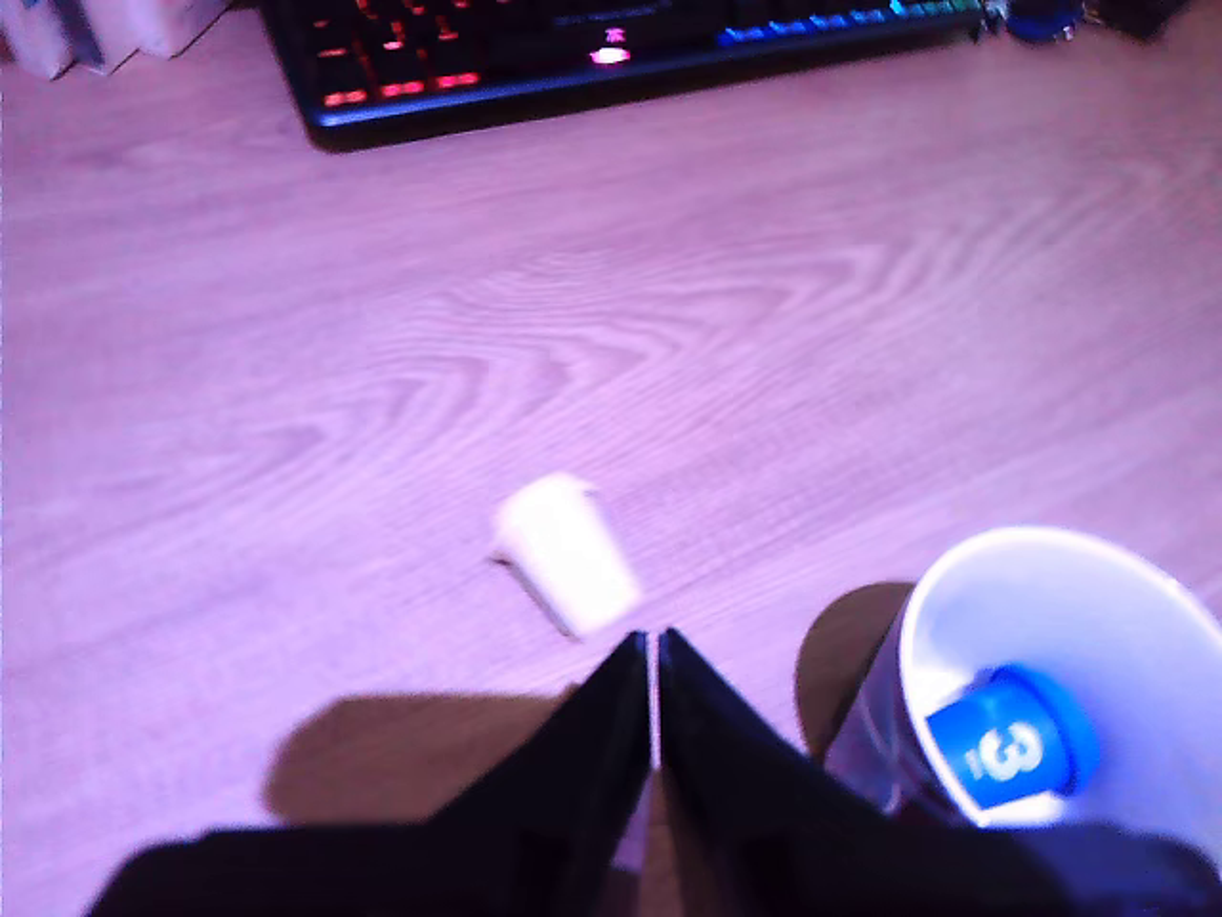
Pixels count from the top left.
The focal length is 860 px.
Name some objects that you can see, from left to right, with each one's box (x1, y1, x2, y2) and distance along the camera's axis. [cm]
1. black keyboard: [263, 0, 983, 145]; 35.2 cm
2. white plastic piece: [495, 472, 642, 638]; 25.2 cm
3. white cup: [827, 527, 1222, 864]; 21.4 cm

